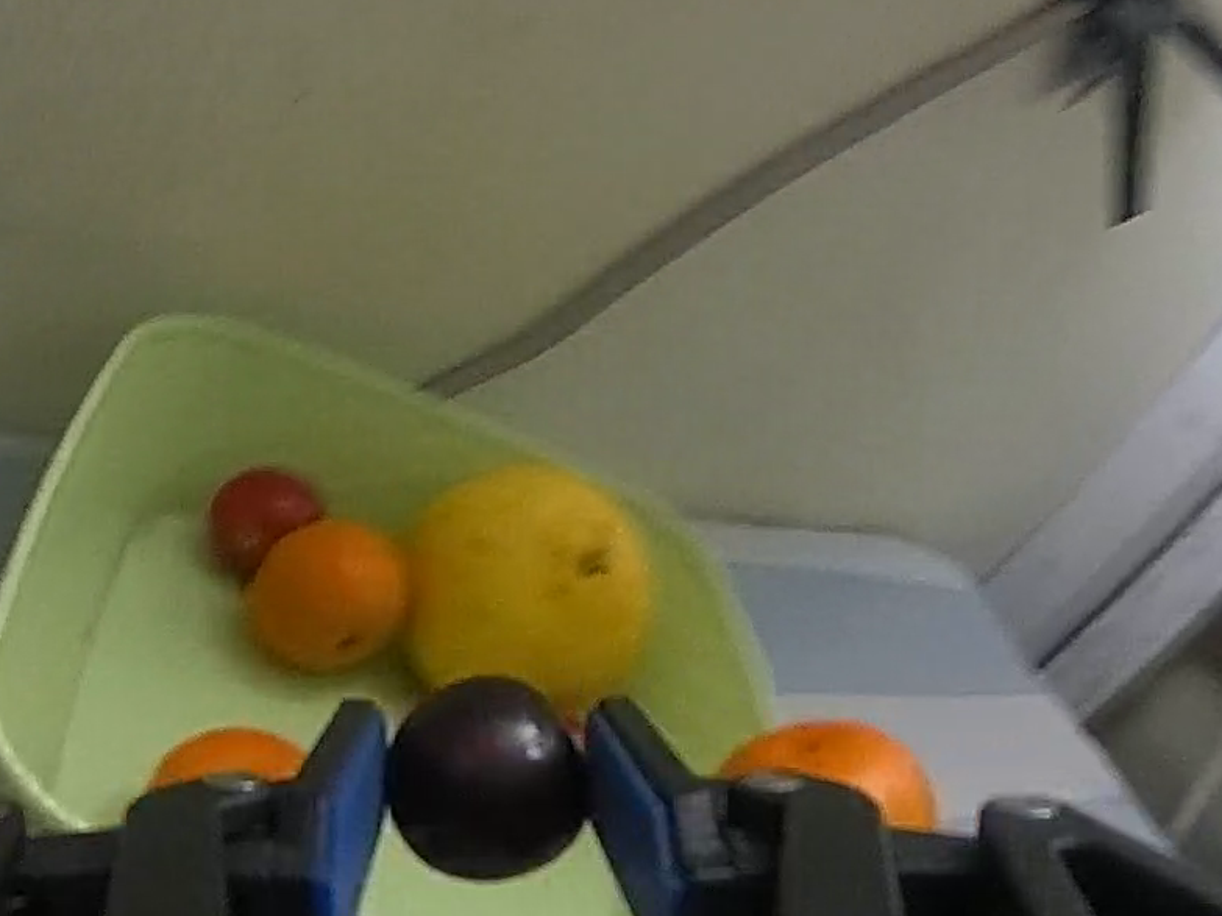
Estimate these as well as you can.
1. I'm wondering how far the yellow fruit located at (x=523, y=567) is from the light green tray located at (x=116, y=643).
9.9 cm
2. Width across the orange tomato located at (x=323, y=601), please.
4.0 cm
